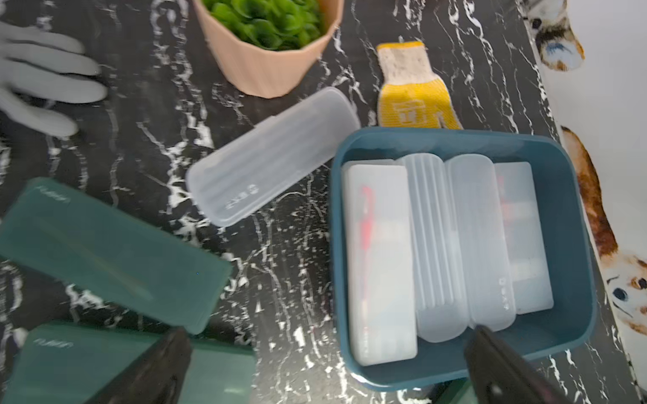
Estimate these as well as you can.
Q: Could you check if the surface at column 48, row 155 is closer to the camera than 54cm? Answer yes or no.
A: Yes.
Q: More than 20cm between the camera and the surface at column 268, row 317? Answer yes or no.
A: Yes.
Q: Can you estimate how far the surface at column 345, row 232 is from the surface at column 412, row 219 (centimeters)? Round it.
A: About 10cm.
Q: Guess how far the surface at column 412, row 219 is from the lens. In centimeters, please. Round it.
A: About 36cm.
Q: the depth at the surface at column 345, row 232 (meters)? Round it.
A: About 0.31m.
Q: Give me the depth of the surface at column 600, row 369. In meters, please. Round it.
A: About 0.45m.
